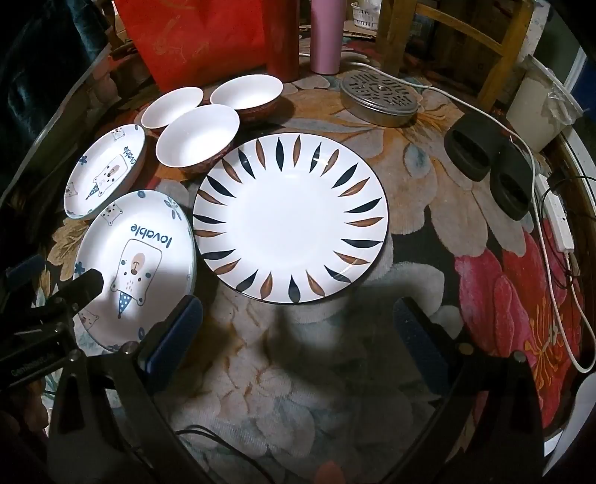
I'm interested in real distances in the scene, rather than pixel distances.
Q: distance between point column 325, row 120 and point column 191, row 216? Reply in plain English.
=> Point column 325, row 120 and point column 191, row 216 are 24cm apart.
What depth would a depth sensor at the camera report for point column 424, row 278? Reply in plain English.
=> From the lens, point column 424, row 278 is about 22cm away.
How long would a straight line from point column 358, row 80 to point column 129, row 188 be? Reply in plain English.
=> Point column 358, row 80 and point column 129, row 188 sit about 40cm from each other.
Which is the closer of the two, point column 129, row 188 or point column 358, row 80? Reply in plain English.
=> Comparing how far point column 129, row 188 and point column 358, row 80 are from the camera, the nearer is point column 129, row 188.
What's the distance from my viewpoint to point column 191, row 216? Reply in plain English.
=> The z-distance from the camera to point column 191, row 216 is 25cm.
